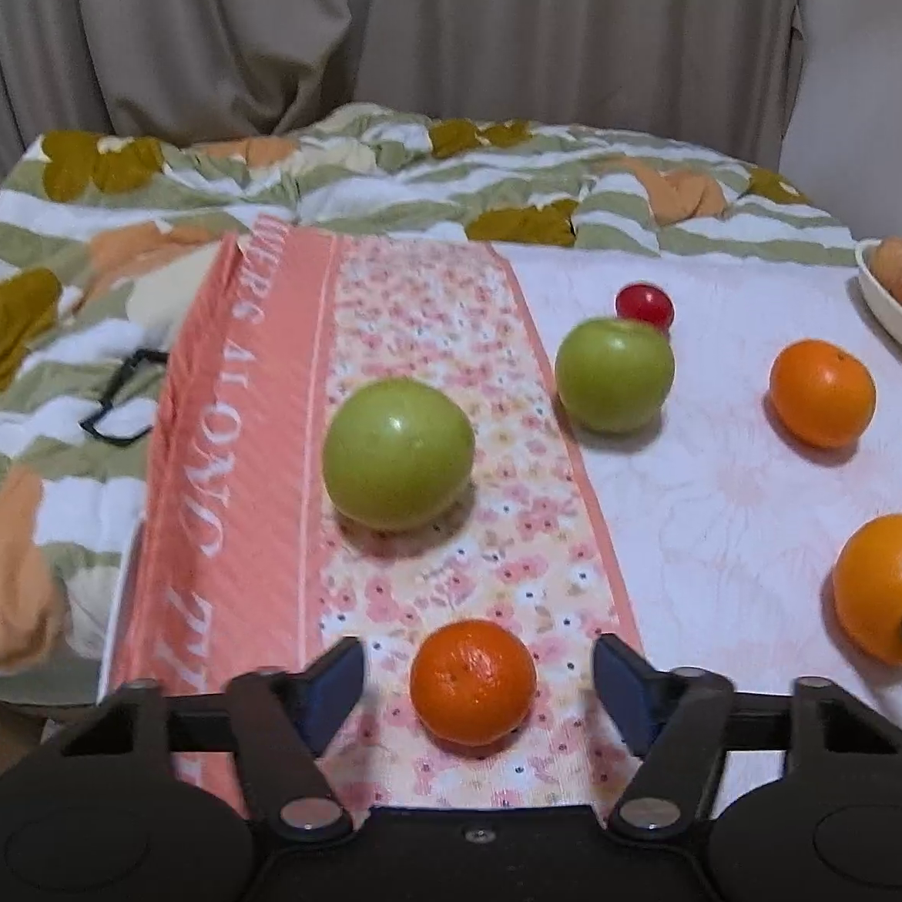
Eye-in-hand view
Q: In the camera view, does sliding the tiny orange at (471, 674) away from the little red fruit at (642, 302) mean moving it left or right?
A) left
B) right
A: A)
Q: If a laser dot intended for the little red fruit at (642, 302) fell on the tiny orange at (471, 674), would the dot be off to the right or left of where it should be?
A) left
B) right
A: A)
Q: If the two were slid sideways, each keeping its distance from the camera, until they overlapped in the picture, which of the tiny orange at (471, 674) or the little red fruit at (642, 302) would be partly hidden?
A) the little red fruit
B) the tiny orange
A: A)
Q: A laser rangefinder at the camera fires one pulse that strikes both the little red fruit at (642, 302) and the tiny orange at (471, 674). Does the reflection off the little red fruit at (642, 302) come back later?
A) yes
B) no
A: A)
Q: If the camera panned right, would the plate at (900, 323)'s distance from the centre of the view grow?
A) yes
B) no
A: B)
